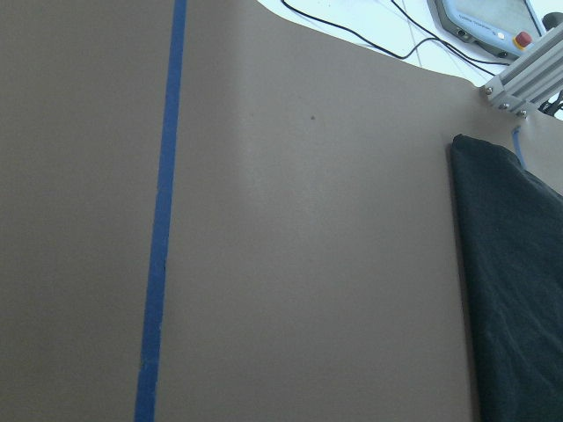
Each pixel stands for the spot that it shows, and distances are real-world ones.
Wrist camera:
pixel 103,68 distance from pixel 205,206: 0.124 m.
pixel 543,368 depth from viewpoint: 0.345 m.
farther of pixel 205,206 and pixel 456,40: Pixel 456,40.
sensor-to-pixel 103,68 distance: 0.289 m.
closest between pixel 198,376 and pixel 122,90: Pixel 198,376.
